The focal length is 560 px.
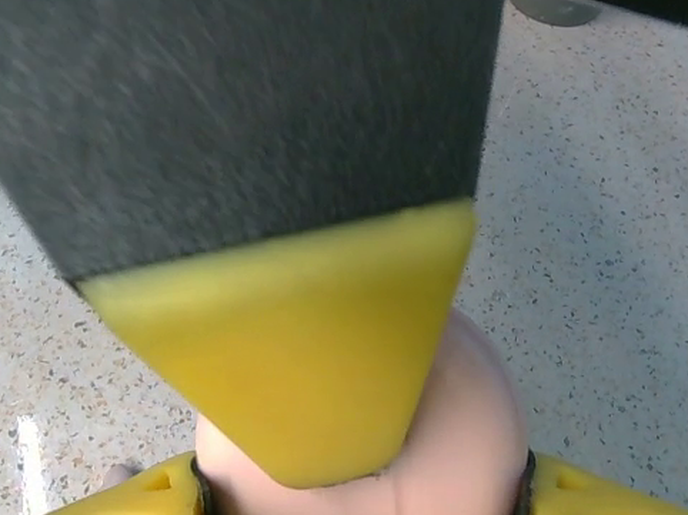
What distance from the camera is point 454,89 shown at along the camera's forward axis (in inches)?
1.64

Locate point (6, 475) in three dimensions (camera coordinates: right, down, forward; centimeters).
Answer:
(-15.1, 9.8, 24.7)

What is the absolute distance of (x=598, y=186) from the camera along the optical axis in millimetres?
343

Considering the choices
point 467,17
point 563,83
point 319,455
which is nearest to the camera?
point 467,17

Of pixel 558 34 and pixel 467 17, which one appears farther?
pixel 558 34

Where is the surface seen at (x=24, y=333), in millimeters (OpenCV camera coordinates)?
(-160, 38, 281)

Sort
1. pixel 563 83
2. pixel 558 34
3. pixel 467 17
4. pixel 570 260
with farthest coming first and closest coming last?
pixel 558 34, pixel 563 83, pixel 570 260, pixel 467 17

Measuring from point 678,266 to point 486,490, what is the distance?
302mm

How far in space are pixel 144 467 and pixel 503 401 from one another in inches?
8.70

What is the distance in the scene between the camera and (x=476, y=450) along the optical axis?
72mm

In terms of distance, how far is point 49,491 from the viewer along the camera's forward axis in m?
0.244

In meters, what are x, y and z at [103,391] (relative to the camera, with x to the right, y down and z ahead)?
(-0.115, 0.065, 0.267)

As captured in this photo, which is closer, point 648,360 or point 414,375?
point 414,375

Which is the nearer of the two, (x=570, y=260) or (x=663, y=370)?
(x=663, y=370)

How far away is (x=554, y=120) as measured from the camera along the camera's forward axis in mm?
370

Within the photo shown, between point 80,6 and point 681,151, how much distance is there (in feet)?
1.335

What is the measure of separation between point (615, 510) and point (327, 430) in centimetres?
3.9

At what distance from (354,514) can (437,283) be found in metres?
0.037

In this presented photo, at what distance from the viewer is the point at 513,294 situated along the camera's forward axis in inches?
11.91

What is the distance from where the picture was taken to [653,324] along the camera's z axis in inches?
11.67

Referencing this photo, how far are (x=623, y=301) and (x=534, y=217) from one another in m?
0.069

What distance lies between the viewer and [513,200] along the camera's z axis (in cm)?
33.5

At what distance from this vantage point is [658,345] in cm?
29.0
